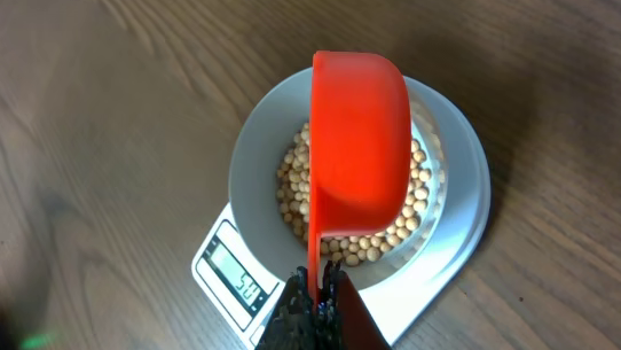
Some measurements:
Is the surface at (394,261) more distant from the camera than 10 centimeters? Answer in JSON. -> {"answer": true}
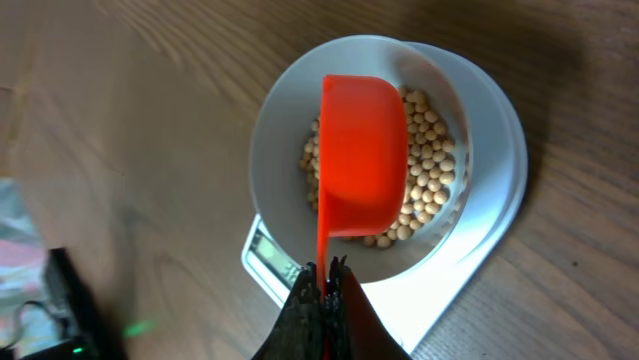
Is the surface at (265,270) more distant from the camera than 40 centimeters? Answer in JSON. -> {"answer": false}
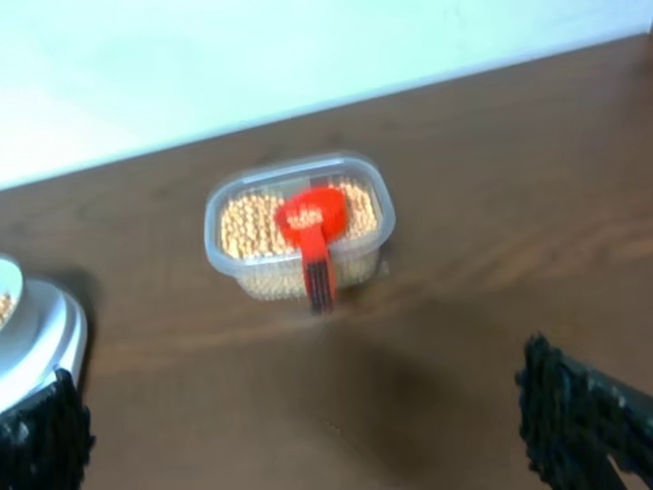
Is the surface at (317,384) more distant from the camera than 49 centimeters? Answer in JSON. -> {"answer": false}
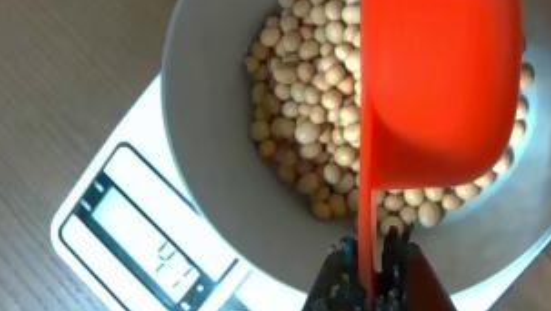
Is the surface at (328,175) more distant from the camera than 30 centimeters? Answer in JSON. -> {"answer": false}
